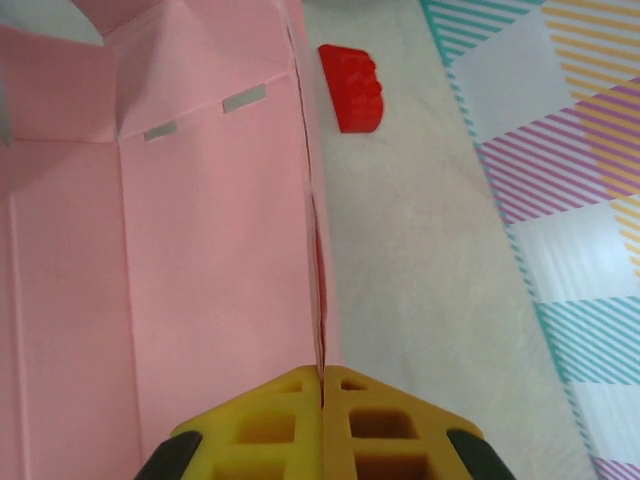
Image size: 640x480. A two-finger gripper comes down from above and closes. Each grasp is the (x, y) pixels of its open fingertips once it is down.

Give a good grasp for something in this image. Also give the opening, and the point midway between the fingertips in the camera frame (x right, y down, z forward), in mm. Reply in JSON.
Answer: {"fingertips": [[321, 102], [387, 121]], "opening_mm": 61, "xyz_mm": [29, -92, 281]}

